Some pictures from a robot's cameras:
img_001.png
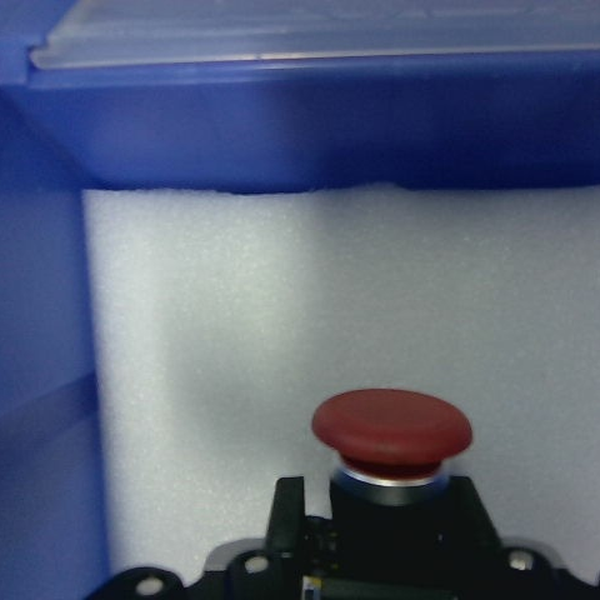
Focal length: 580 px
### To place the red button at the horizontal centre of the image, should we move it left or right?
left

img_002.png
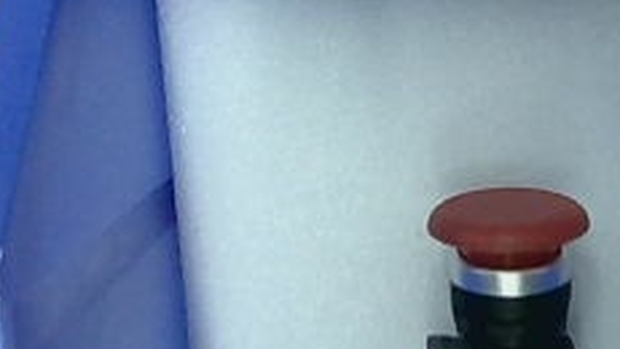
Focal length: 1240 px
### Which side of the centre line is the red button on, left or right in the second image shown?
right

